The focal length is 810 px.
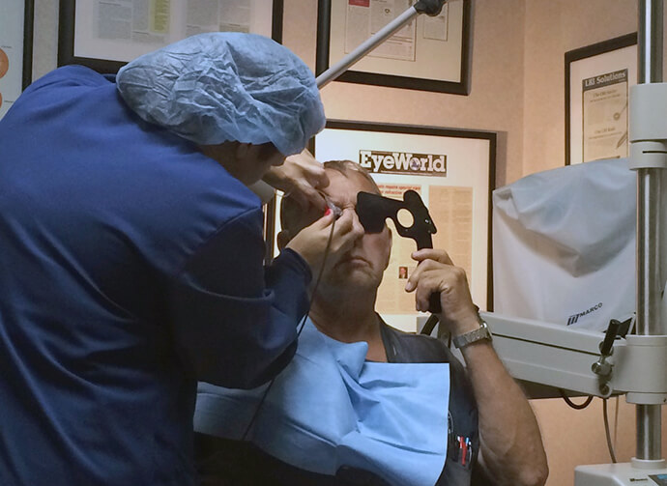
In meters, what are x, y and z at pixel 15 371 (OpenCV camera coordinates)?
(-0.41, 0.17, 1.06)

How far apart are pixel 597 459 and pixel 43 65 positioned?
1959 millimetres

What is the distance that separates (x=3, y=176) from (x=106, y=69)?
1234mm

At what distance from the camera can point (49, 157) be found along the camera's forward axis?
1.08m

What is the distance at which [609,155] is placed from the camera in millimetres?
2424

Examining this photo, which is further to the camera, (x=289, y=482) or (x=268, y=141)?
(x=289, y=482)

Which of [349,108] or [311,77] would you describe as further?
[349,108]

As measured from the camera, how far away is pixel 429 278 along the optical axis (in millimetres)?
1579

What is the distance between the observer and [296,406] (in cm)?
142

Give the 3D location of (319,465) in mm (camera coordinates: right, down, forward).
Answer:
(-24, 376, 1375)

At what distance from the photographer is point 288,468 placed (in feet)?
4.70

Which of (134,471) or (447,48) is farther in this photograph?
(447,48)

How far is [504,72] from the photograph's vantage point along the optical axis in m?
2.79

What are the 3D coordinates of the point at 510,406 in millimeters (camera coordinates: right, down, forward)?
(335, 309, 1535)

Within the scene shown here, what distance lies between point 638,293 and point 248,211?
748mm

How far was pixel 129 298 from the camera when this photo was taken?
107 centimetres

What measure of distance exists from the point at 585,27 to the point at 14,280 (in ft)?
6.76

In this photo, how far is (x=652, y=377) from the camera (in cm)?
139

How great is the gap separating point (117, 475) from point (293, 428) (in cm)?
39

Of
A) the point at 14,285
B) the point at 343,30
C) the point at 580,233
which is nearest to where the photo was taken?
the point at 14,285

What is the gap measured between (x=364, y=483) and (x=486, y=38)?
1814mm

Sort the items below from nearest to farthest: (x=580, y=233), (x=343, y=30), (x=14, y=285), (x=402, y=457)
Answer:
(x=14, y=285) < (x=402, y=457) < (x=580, y=233) < (x=343, y=30)

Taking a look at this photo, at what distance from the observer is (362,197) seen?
5.19 feet
